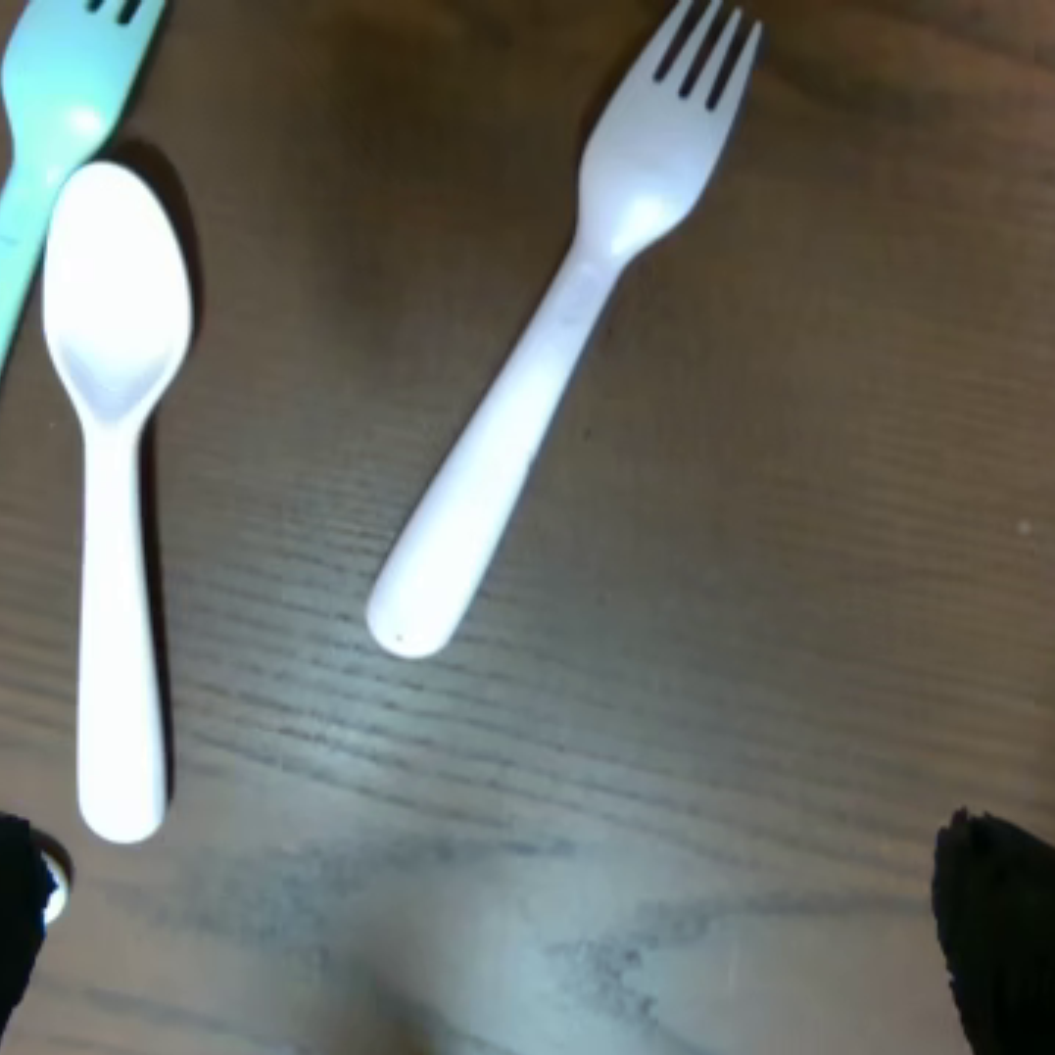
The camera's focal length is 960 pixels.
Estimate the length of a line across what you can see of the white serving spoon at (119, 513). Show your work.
Real size ≈ 16.0 cm
Opposite edges: (119, 168), (119, 841)
Size in pixels = 841 - 168 = 673 px
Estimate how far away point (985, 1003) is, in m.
0.09
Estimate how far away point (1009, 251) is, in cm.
20.9
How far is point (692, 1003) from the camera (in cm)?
25.3
